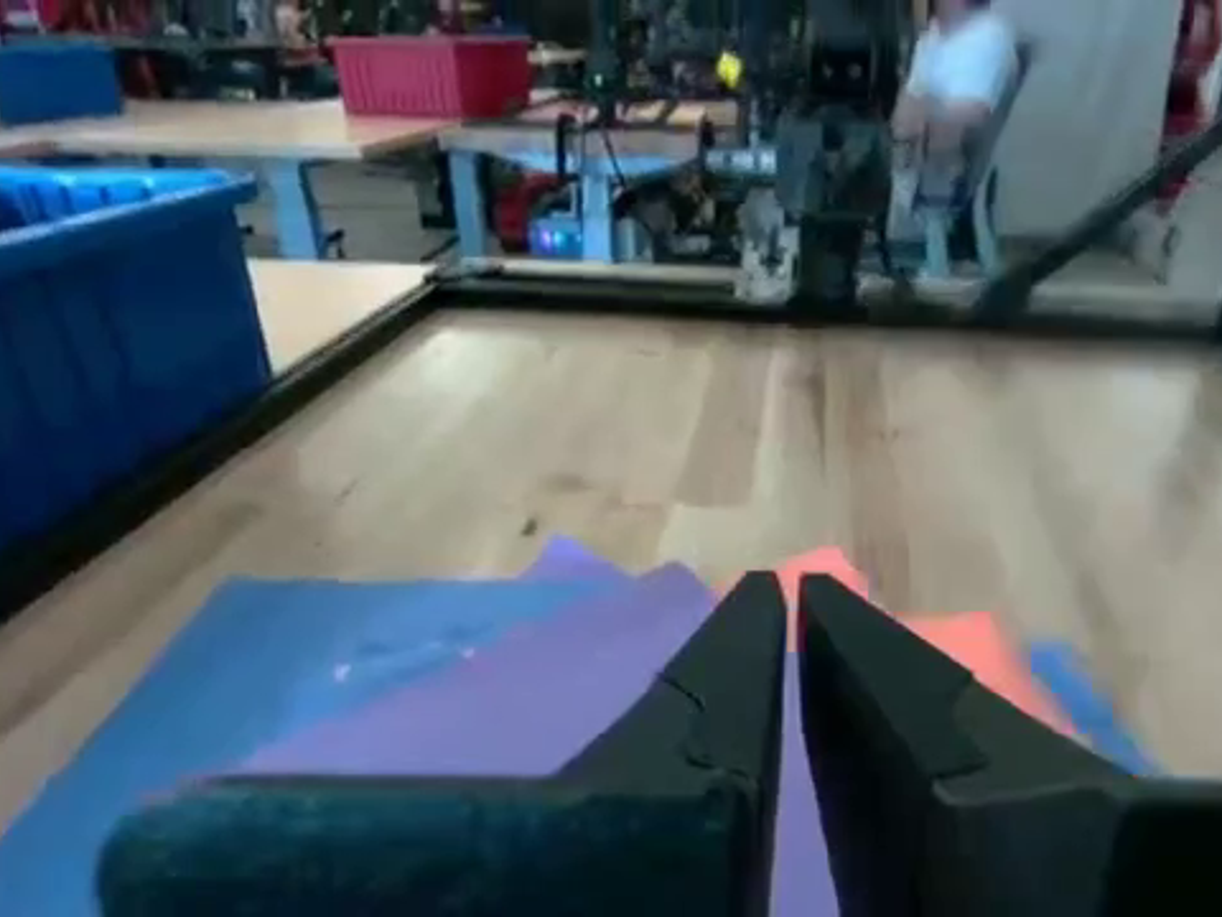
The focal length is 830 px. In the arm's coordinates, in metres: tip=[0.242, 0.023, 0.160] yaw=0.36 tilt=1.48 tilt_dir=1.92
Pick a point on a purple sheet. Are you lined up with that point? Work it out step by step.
Purple sheet: pixel (510, 711)
Where the gripper would land if lowered vertically: below the picture
Error right in the picture ≈ -0.081 m
Error up in the picture ≈ 0.154 m
Picture right, in the arm's axes = (cos(yaw), sin(yaw)) = (cos(0.36), sin(0.36)) = (0.936, 0.352)
Picture up, in the arm's axes = (-sin(yaw), cos(yaw)) = (-0.352, 0.936)
Move = error right × picture right + error up × picture up = -0.081 × (0.936, 0.352) + 0.154 × (-0.352, 0.936) = (-0.130, 0.116) m
New position = tip + move = (0.242, 0.023) + (-0.130, 0.116) = (0.112, 0.139) m
Length of the move = √((-0.130)² + 0.116²) = 0.174 m
Lined up (within 0.02 m)? 0.174 ≥ 0.02, so no
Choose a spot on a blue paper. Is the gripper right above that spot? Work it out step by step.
Blue paper: pixel (294, 650)
Where the gripper would land if lowered vertically: below the picture
Error right in the picture ≈ -0.180 m
Error up in the picture ≈ 0.189 m
Picture right, in the arm's axes = (cos(yaw), sin(yaw)) = (cos(0.36), sin(0.36)) = (0.936, 0.352)
Picture up, in the arm's axes = (-sin(yaw), cos(yaw)) = (-0.352, 0.936)
Move = error right × picture right + error up × picture up = -0.180 × (0.936, 0.352) + 0.189 × (-0.352, 0.936) = (-0.235, 0.114) m
New position = tip + move = (0.242, 0.023) + (-0.235, 0.114) = (0.007, 0.137) m
Length of the move = √((-0.235)² + 0.114²) = 0.261 m
Lined up (within 0.02 m)? 0.261 ≥ 0.02, so no
